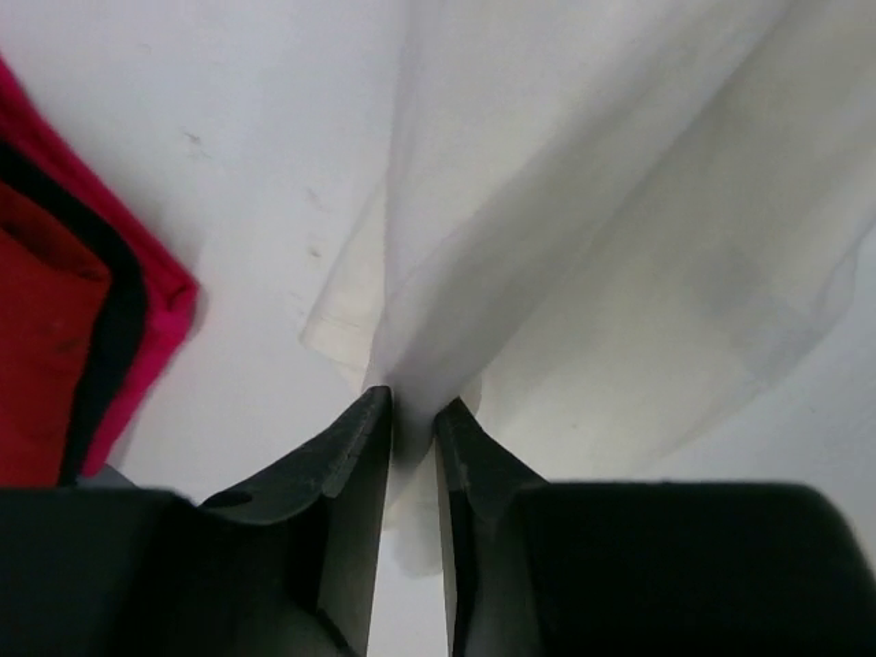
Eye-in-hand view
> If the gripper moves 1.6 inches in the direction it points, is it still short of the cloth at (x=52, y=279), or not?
yes
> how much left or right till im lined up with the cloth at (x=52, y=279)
left by 6.7 inches
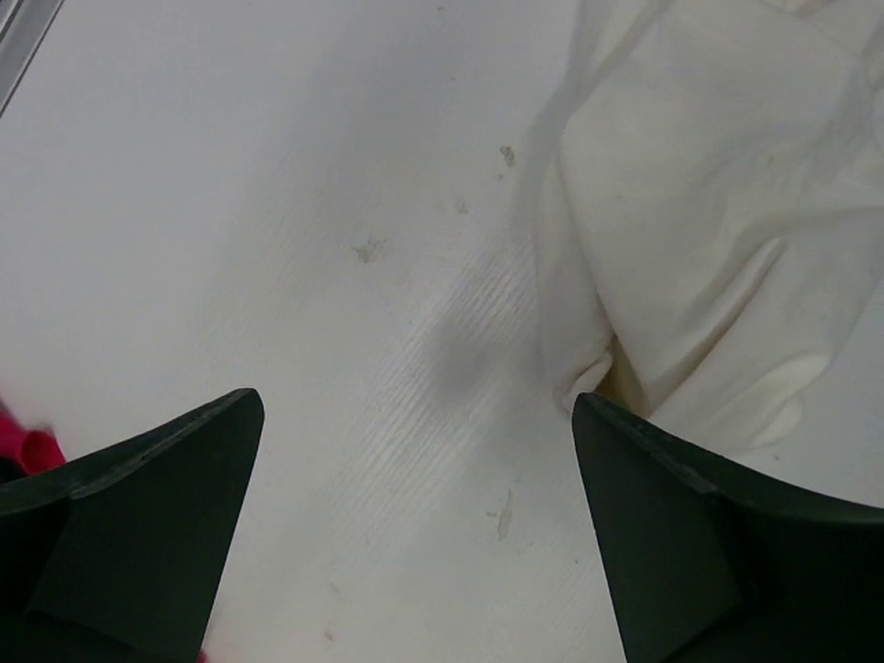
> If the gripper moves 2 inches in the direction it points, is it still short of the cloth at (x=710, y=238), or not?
yes
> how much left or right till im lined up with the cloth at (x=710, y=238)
right by 4.6 inches
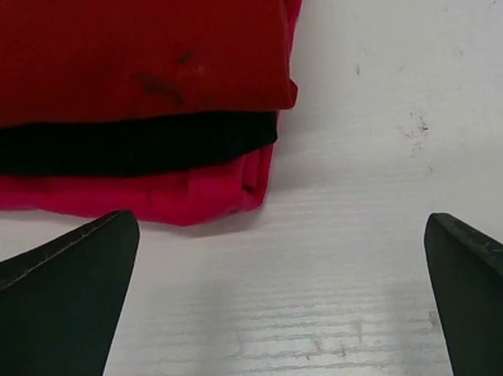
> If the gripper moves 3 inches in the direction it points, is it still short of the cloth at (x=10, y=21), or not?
no
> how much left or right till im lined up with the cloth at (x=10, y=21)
left by 3.6 inches
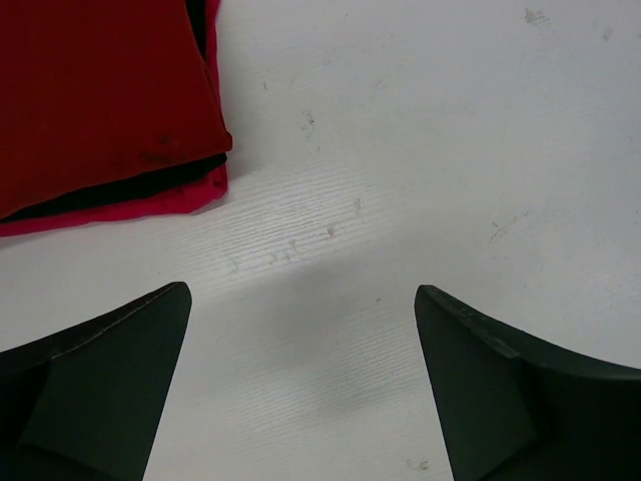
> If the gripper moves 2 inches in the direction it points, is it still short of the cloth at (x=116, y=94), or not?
yes
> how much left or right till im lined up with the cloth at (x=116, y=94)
left by 4.1 inches
